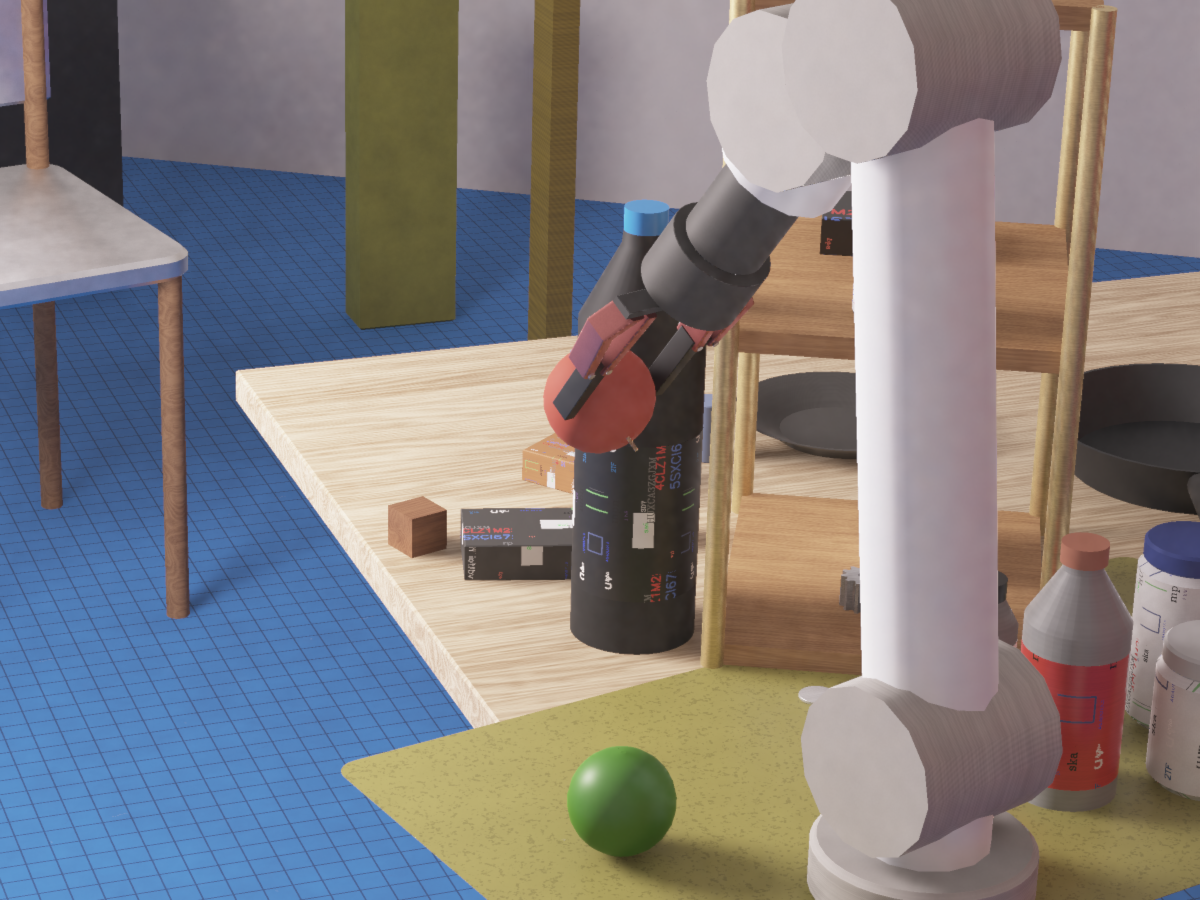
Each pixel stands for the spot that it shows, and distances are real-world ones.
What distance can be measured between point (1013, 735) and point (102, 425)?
269.3 cm

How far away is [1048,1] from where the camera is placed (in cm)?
170.7

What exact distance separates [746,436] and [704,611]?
269 millimetres

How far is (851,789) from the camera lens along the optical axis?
5.950 feet

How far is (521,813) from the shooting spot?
194.6 cm

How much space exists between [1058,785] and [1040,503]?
1.429ft

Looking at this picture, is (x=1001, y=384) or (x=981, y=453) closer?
(x=981, y=453)

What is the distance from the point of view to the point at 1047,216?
5.176m

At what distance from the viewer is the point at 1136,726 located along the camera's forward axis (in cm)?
208.1

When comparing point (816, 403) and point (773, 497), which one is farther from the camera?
point (816, 403)

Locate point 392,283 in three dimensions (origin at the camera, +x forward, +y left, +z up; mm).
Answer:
(4696, 312, 251)

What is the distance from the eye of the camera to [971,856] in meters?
1.828

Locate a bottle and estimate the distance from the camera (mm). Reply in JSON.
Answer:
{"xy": [640, 488], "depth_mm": 2114}

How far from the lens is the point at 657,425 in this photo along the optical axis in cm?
209.8

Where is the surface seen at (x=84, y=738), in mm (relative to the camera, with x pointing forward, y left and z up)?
(3464, 572, -320)

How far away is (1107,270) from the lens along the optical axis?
5.071 meters

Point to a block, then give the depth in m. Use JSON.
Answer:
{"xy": [417, 527], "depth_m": 2.295}

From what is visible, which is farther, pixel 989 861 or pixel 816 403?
pixel 816 403

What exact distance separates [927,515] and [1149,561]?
33.9cm
